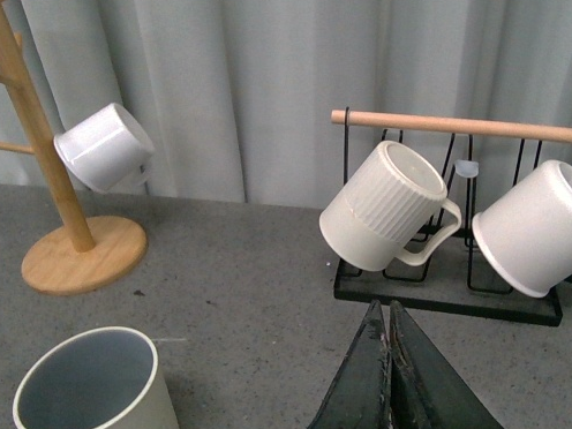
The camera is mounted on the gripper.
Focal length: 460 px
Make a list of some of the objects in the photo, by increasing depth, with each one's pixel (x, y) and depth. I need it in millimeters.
white mug: [394, 190]; 380 mm
white mug: [110, 147]; 445 mm

